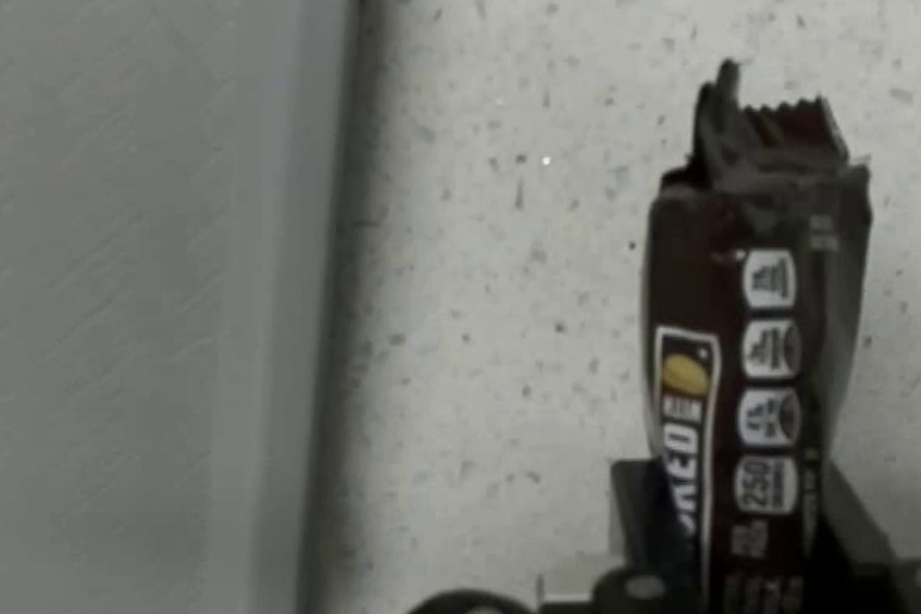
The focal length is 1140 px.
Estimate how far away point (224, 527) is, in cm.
22.4
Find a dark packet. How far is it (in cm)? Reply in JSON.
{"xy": [755, 252], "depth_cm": 13.1}
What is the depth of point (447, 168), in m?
0.211
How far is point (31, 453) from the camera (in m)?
0.218
